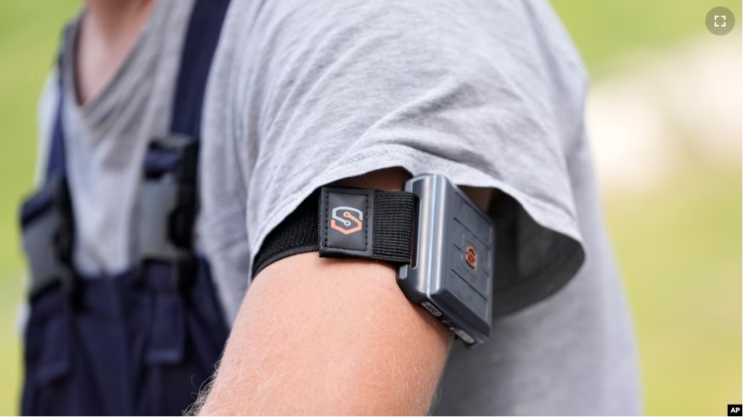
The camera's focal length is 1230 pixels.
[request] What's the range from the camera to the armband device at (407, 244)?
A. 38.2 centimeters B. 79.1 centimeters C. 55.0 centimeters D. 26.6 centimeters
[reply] C
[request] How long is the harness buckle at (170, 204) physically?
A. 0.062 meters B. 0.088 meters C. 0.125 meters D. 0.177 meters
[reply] B
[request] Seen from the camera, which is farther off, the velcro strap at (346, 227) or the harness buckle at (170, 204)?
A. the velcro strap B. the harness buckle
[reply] B
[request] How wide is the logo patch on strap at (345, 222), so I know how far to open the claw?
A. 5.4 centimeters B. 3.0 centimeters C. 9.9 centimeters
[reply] B
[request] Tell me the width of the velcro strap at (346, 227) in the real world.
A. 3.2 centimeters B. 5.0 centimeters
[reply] A
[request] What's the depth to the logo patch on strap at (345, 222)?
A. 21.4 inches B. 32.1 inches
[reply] A
